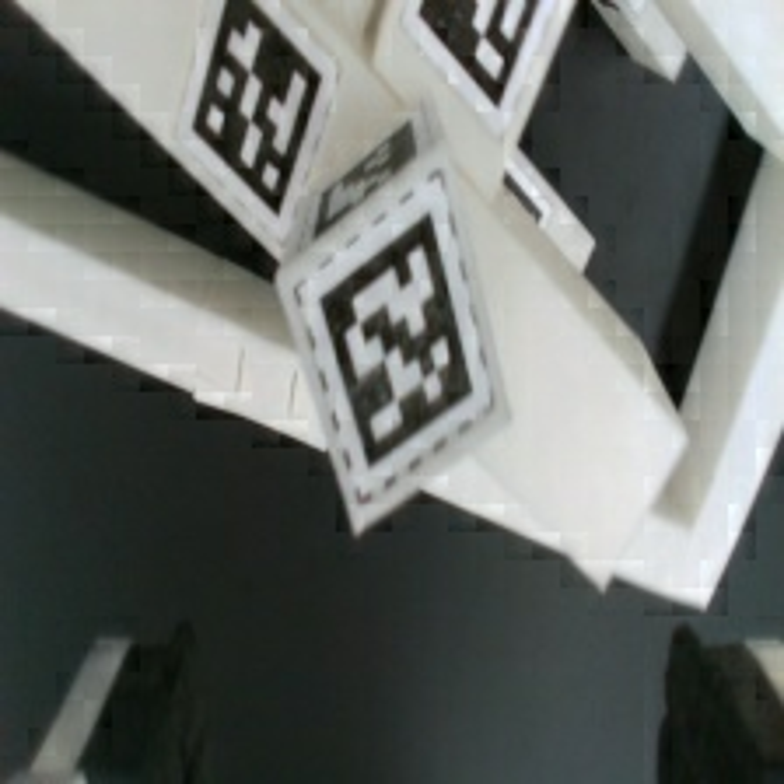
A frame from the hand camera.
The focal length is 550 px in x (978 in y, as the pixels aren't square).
For the tagged cube seen at (386, 313), the width is 0.030 m.
